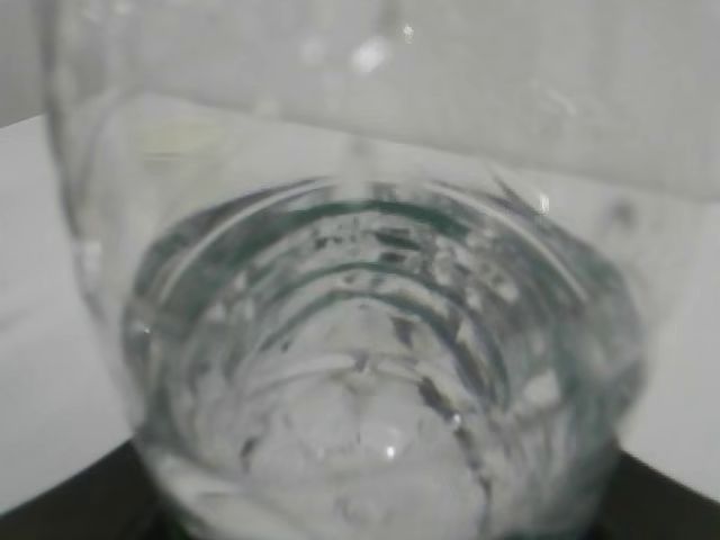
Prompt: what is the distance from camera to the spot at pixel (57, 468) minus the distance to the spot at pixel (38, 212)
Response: -0.24 m.

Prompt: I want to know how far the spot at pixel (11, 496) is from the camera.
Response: 0.27 m.

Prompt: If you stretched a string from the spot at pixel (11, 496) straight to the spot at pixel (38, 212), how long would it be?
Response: 0.33 m.

